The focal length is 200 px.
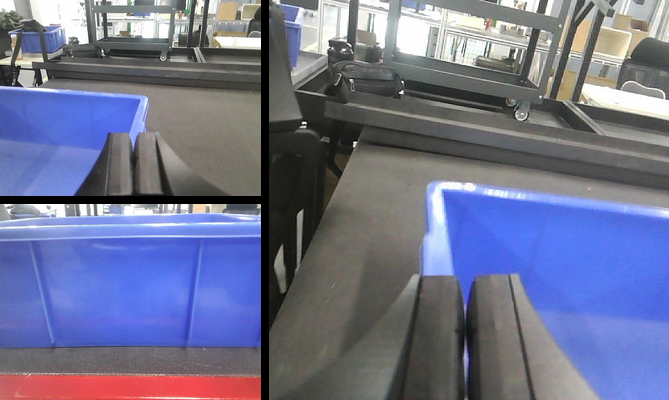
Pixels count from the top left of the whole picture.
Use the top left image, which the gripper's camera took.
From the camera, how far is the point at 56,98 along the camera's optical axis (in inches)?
20.28

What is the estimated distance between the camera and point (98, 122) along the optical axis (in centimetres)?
51.9

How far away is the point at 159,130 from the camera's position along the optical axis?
0.65 m

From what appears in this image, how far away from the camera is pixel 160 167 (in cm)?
8.5

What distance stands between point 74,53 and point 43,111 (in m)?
1.12

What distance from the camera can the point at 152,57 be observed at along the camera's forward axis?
181.0cm

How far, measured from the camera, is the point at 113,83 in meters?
1.05

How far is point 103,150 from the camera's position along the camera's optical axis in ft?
0.33

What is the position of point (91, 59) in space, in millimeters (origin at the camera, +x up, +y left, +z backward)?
(203, 249, -1301)

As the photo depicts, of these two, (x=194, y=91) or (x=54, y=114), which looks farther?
(x=194, y=91)

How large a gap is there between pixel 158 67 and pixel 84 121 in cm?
75.8

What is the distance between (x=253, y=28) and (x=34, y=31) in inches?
109.47

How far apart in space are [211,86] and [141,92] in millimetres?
336

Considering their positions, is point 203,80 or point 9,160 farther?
point 203,80

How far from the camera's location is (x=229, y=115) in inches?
29.06

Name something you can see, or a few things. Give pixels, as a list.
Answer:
- wheeled rack (131,28)

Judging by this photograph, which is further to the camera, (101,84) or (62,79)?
(62,79)

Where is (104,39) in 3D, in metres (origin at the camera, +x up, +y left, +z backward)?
(0.497, 0.243, -1.954)
